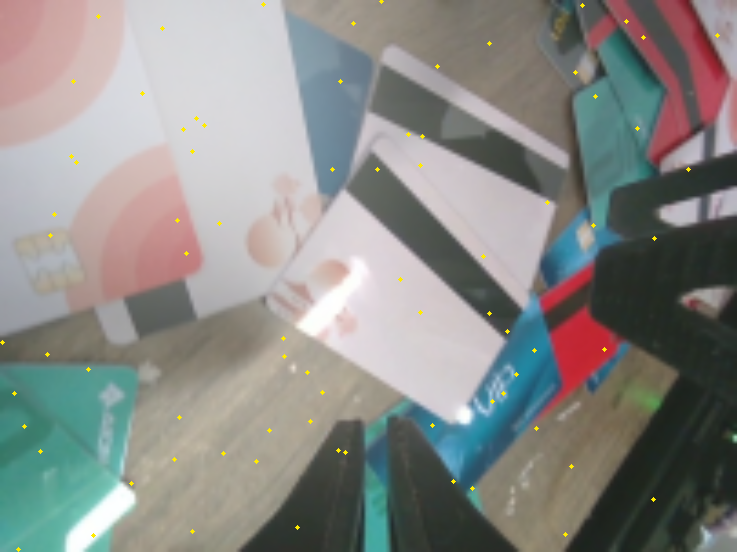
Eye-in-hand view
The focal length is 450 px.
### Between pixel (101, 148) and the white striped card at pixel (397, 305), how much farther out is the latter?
Around 4.8 centimeters, I think.

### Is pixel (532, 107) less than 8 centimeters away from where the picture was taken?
No.

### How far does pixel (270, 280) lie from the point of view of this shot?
Maybe 11.0 centimeters.

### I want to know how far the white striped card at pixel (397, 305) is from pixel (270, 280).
4.1 centimeters or so.

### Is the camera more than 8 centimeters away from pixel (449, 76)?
Yes.

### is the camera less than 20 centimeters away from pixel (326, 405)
Yes.

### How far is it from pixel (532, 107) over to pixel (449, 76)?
Roughly 3.7 centimeters in a straight line.

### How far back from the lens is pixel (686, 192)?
Its depth is about 14.1 centimeters.

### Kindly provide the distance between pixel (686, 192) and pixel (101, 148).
approx 16.1 centimeters

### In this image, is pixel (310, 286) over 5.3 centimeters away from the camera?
Yes.

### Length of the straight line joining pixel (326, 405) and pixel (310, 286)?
Roughly 3.6 centimeters in a straight line.

